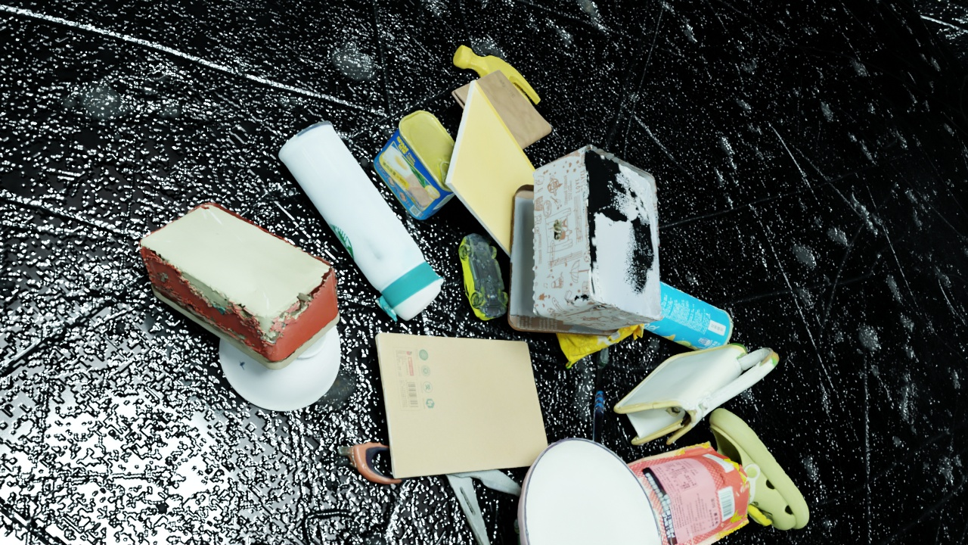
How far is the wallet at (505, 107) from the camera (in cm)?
91.7
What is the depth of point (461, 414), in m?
0.745
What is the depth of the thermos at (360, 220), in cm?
74.8
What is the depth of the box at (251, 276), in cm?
60.4
